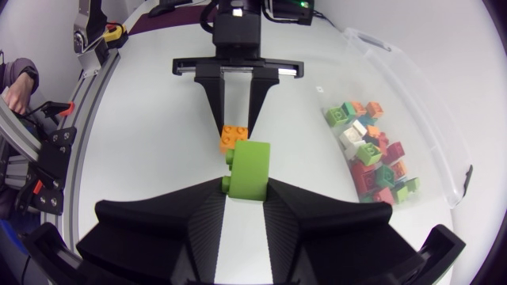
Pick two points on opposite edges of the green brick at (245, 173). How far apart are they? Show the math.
Real size ≈ 3.2 cm
Opposite edges: (242, 199), (249, 141)
Size in the image = √((249 - 242)² + (199 - 141)²) = 58 px
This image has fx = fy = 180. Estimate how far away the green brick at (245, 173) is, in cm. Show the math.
Depth = focal length × real size / size in the image = 180 × 3.2 / 58 = 9.9 cm
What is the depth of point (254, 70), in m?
0.202
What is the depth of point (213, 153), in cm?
27.0
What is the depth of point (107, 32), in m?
0.383
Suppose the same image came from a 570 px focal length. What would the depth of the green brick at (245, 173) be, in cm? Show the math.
Depth = focal length × real size / size in the image = 570 × 3.2 / 58 = 31.4 cm
